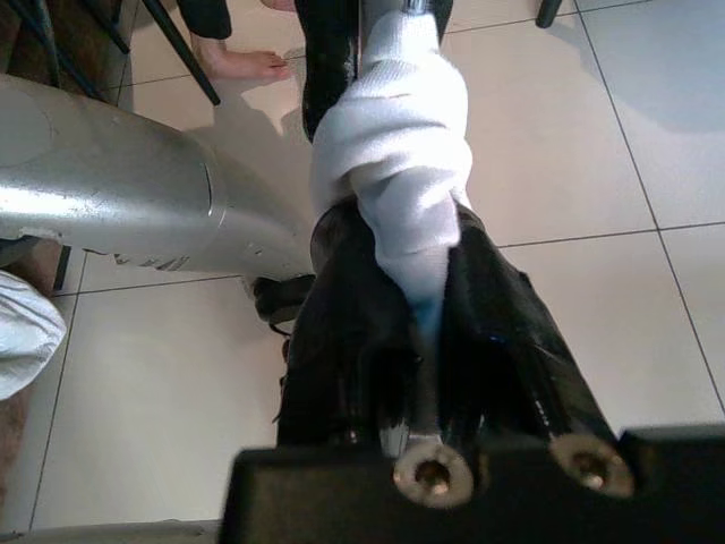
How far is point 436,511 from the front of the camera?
0.068 meters

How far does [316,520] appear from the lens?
6.8 cm

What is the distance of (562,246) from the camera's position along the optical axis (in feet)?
2.686

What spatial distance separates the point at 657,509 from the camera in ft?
0.215

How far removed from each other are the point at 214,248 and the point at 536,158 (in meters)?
0.749

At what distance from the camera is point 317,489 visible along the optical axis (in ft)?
0.228

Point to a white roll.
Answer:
(390, 171)

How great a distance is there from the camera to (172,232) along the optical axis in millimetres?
303

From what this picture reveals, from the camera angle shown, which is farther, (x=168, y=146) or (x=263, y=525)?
(x=168, y=146)

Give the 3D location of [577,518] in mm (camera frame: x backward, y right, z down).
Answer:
(-67, 31, 37)

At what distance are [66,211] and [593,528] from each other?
11.23 inches

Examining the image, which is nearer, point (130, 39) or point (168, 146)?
point (168, 146)

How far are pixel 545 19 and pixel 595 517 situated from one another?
121.2cm

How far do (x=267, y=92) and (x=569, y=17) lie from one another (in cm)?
71.8

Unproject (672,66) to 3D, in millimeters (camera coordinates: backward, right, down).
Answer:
(-920, 614, -407)

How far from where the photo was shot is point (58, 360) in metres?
0.851

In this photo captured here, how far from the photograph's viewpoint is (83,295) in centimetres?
92.1

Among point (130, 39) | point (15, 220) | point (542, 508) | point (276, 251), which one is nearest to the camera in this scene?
point (542, 508)
